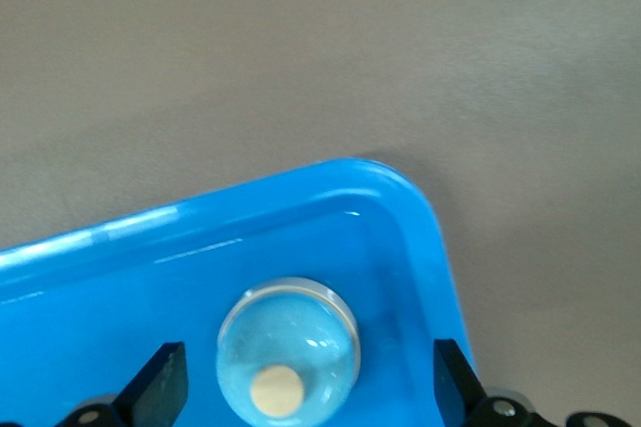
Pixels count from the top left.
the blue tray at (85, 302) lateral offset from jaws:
left: 11 cm
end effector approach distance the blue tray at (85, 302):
4 cm
